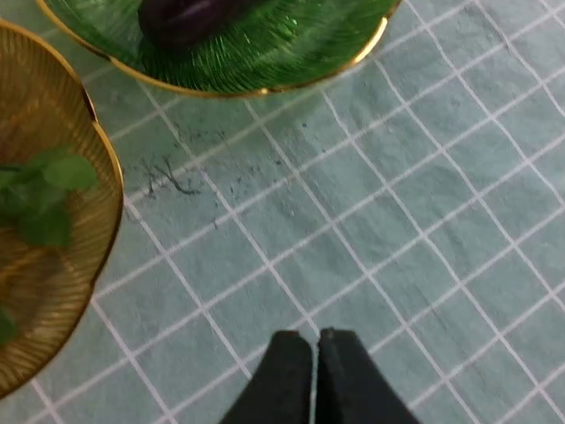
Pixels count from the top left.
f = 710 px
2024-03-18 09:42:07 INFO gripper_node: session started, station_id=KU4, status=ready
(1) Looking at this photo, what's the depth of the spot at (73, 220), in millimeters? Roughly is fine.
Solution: 400
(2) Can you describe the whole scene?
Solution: A grey-blue cloth with white crisscrossing lines covers the surface. A green leaf-patterned dish holding a dark purple item is at the top, and a gold-coloured dish with green leaves is on the left. Two dark gripper fingers reach in from the bottom, and there are some dark marks on the cloth.
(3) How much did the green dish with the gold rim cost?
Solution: The photo can't tell us its price.
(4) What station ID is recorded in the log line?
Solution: The station ID is KU4.
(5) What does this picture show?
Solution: It shows a top-down view of a blue-green cloth with a white grid pattern, with a green gold-rimmed dish and a gold-coloured dish on it and dark gripper tips at the bottom edge.
